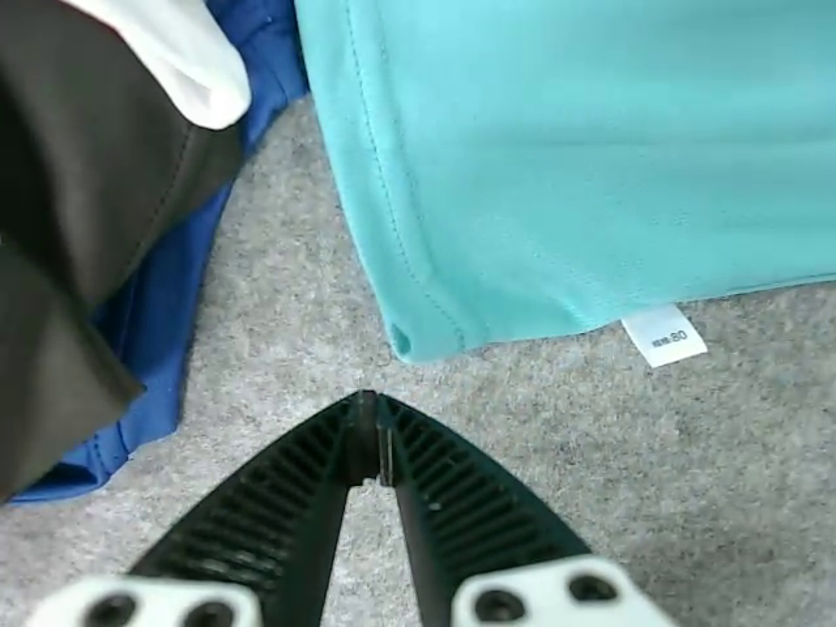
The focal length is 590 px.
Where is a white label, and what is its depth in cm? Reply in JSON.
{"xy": [665, 337], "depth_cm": 17.2}
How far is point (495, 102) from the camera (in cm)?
15.1
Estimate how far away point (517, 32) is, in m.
0.145
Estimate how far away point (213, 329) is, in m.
0.173
